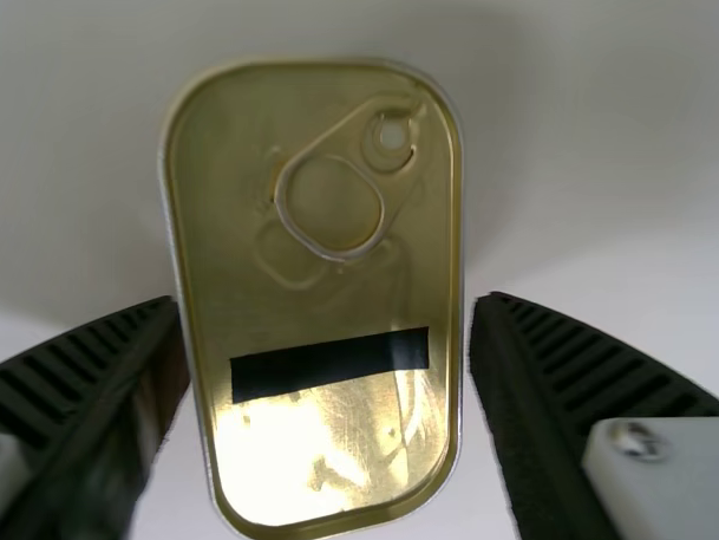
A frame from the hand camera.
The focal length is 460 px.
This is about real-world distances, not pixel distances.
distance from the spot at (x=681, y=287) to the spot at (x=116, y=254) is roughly 189mm
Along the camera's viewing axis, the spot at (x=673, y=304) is 169mm out.
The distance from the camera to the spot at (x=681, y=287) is 168mm.
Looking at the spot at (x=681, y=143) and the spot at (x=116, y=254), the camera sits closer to the spot at (x=116, y=254).
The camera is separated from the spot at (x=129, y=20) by 106mm.
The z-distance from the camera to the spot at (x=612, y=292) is 161mm.
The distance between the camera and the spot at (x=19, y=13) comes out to 101mm.
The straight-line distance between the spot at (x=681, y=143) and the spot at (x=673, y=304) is 59mm.
